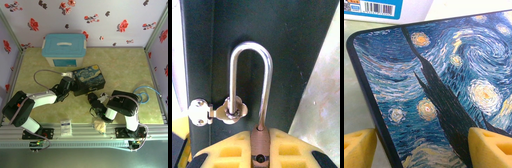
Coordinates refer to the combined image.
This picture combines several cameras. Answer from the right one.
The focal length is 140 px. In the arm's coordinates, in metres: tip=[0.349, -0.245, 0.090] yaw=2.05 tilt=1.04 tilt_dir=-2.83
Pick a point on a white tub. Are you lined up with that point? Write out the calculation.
White tub: pixel (414, 8)
Going straight down, the gripper lands at: (421, 126)
Error right in the picture ≈ -0.004 m
Error up in the picture ≈ 0.183 m
Picture right, in the arm's axes = (cos(yaw), sin(yaw)) = (cos(2.05), sin(2.05)) = (-0.461, 0.887)
Picture up, in the arm's axes = (-sin(yaw), cos(yaw)) = (-0.887, -0.461)
Move = error right × picture right + error up × picture up = -0.004 × (-0.461, 0.887) + 0.183 × (-0.887, -0.461) = (-0.160, -0.088) m
Goal = tip + move = (0.349, -0.245) + (-0.160, -0.088) = (0.189, -0.333) m
Length of the move = √((-0.160)² + (-0.088)²) = 0.183 m
Lined up (within 0.02 m)? 0.183 ≥ 0.02, so no
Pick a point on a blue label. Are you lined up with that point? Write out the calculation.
Blue label: pixel (360, 7)
Going straight down, the gripper lands at: (421, 126)
Error right in the picture ≈ -0.081 m
Error up in the picture ≈ 0.167 m
Picture right, in the arm's axes = (cos(yaw), sin(yaw)) = (cos(2.05), sin(2.05)) = (-0.461, 0.887)
Picture up, in the arm's axes = (-sin(yaw), cos(yaw)) = (-0.887, -0.461)
Move = error right × picture right + error up × picture up = -0.081 × (-0.461, 0.887) + 0.167 × (-0.887, -0.461) = (-0.111, -0.149) m
Goal = tip + move = (0.349, -0.245) + (-0.111, -0.149) = (0.238, -0.394) m
Length of the move = √((-0.111)² + (-0.149)²) = 0.186 m
Lined up (within 0.02 m)? 0.186 ≥ 0.02, so no
